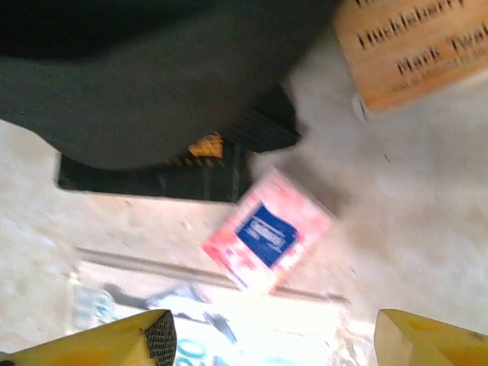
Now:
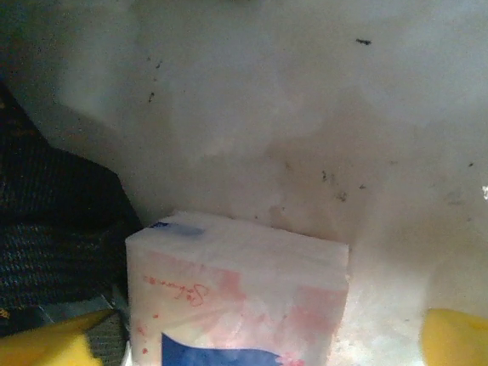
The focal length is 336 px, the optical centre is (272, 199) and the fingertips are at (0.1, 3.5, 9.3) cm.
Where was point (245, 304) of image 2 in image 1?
[300, 208]
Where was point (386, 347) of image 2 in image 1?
[324, 276]
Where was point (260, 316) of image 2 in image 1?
[302, 214]
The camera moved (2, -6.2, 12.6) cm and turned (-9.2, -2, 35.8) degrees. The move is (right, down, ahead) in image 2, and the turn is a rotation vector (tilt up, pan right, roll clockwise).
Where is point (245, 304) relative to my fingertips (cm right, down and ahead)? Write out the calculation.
Same point in image 1: (300, 208)
Lens distortion: small
With the camera's turn undone = (300, 208) rotated by (9.2, 2, -35.8) degrees = (295, 135)
Shift in y = 135 - 304 = -169 px
Pixels from centre = 135 - 199 = -64 px
Depth = (focal length · move down - pixels from centre · move ahead) / shift = (336 · (-6.2) - (-64) · 12.6) / (-169) = (-2083.2 - (-806.4)) / (-169) = -1276.8 / (-169) = 7.6 cm
Right of the camera = (x - centre x) · depth / focal length = (245 - 272) · 7.6 / 336 = -0.6 cm
Down from the camera = (y - centre y) · depth / focal length = (304 - 199) · 7.6 / 336 = 2.4 cm
From the fingertips = (right, down, depth) - fingertips = (-0.6, 2.4, 7.6) - (0.1, 3.5, 9.3) = (-0.7, -1.1, -1.7) cm
Would the fingertips close on that exact spot? no
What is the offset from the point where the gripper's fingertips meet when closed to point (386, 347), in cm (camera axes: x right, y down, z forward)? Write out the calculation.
Same point in image 1: (324, 276)
Lens distortion: small
With the camera's turn undone = (324, 276) rotated by (9.2, 2, -35.8) degrees = (353, 177)
Shift in y = 177 - 347 = -170 px
Pixels from centre = 177 - 199 = -22 px
Depth = (focal length · move down - pixels from centre · move ahead) / shift = (336 · (-6.2) - (-22) · 12.6) / (-170) = (-2083.2 - (-277.2)) / (-170) = -1806 / (-170) = 10.6 cm
Right of the camera = (x - centre x) · depth / focal length = (386 - 272) · 10.6 / 336 = 3.6 cm
Down from the camera = (y - centre y) · depth / focal length = (347 - 199) · 10.6 / 336 = 4.7 cm
From the fingertips = (right, down, depth) - fingertips = (3.6, 4.7, 10.6) - (0.1, 3.5, 9.3) = (3.5, 1.2, 1.3) cm
Would the fingertips close on that exact spot? maybe
